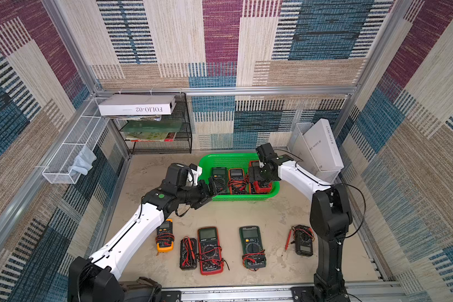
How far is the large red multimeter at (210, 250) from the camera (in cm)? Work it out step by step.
True size ≈ 9.5 cm
Edge pixels: (198, 252), (221, 249)
Size in the image = √((221 - 198)² + (252 - 249)²) = 23 px
Focal length ≈ 210 px
Distance = focal length × true size / size in the image = 210 × 9.5 / 23 = 86.7 cm
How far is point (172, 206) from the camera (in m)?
0.571
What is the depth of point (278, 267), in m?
0.829
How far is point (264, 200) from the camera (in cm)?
100.8
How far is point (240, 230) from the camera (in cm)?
89.7
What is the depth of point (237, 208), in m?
0.988
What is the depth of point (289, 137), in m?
1.209
